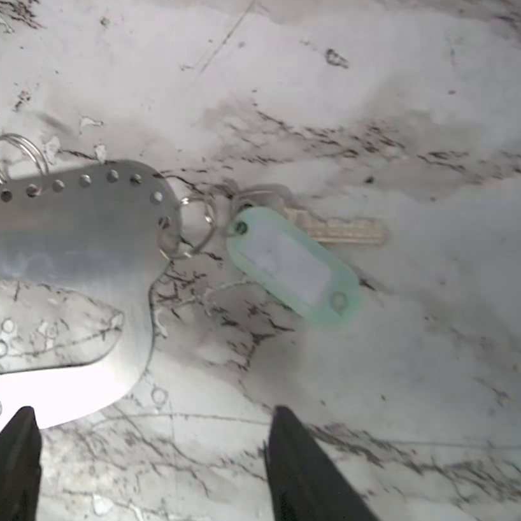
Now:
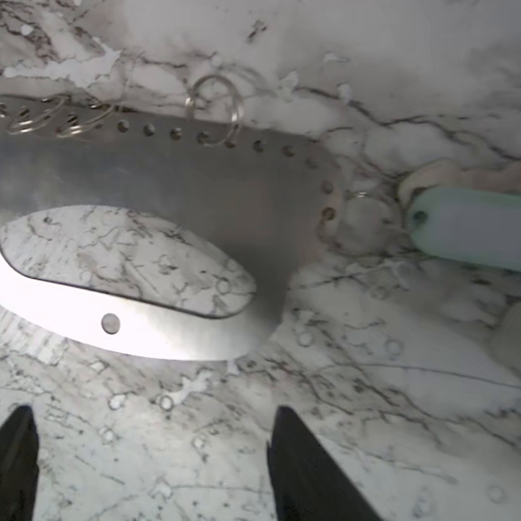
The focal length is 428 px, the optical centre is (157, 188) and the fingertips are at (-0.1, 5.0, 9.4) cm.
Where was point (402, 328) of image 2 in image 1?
[165, 376]
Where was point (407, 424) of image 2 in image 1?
[176, 474]
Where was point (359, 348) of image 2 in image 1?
[129, 400]
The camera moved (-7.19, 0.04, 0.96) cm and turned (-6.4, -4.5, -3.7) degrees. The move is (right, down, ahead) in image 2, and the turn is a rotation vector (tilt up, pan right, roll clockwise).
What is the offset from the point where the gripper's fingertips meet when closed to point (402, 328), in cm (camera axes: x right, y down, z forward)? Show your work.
Same point in image 1: (165, 376)
Lens distortion: small
With the camera's turn undone = (165, 376) rotated by (6.4, 4.5, 3.7) degrees = (188, 323)
Shift in x = 188 - 402 = -214 px
Pixels from centre = 188 - 157 = 31 px
Depth = (focal length · move right - pixels from centre · move ahead) / shift = (428 · (-7.19) - 31 · 0.96) / (-214) = (-3077.32 - 29.76) / (-214) = -3107.08 / (-214) = 14.5 cm
Right of the camera ≈ 8.3 cm
Down from the camera ≈ 4.5 cm
From the fingertips = (right, down, depth) - fingertips = (8.3, 4.5, 14.5) - (-0.1, 5.0, 9.4) = (8.4, -0.5, 5.1) cm
Between the fingers? no
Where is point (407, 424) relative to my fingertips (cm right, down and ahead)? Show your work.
Same point in image 1: (176, 474)
Lens distortion: small
With the camera's turn undone = (176, 474) rotated by (6.4, 4.5, 3.7) degrees = (192, 412)
Shift in x = 192 - 407 = -215 px
Pixels from centre = 192 - 157 = 35 px
Depth = (focal length · move right - pixels from centre · move ahead) / shift = (428 · (-7.19) - 35 · 0.96) / (-215) = (-3077.32 - 33.6) / (-215) = -3110.92 / (-215) = 14.5 cm
Right of the camera ≈ 8.5 cm
Down from the camera ≈ 7.5 cm
From the fingertips = (right, down, depth) - fingertips = (8.5, 7.5, 14.5) - (-0.1, 5.0, 9.4) = (8.6, 2.5, 5.1) cm
Between the fingers? no
